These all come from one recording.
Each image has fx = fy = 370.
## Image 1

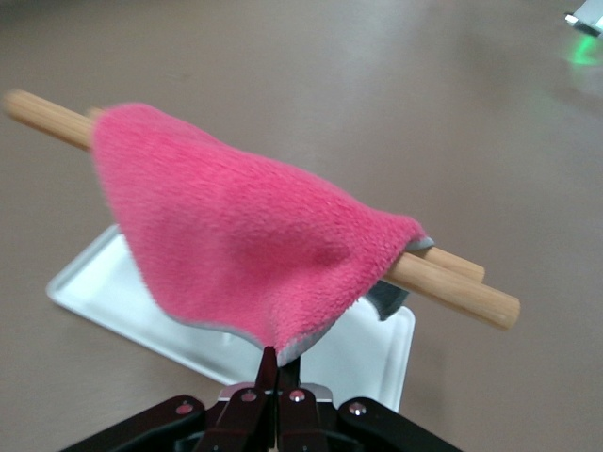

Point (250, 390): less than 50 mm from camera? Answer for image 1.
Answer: No
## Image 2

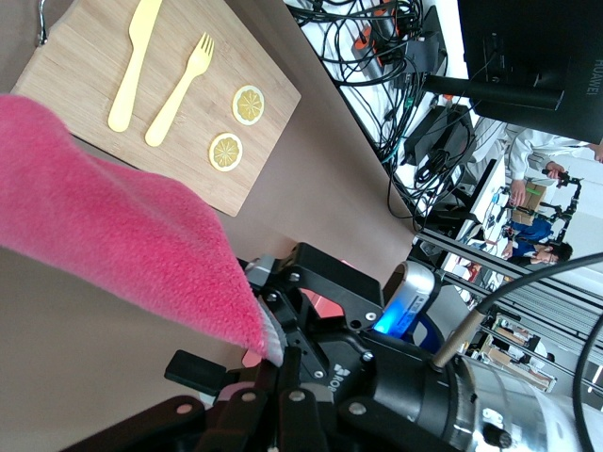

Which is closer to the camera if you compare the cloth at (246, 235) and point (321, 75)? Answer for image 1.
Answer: The cloth at (246, 235)
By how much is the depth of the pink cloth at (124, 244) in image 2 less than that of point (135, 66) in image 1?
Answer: 300 mm
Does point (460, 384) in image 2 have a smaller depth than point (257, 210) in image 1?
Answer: No
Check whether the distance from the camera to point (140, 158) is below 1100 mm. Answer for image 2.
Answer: Yes
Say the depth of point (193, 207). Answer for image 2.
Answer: 177 mm
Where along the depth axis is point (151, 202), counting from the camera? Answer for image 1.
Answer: 143 mm
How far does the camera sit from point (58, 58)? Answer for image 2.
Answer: 363 mm
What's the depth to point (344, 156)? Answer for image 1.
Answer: 411 mm
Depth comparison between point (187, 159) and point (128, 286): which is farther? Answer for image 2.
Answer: Point (187, 159)
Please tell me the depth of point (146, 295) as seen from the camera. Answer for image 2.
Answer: 146 mm
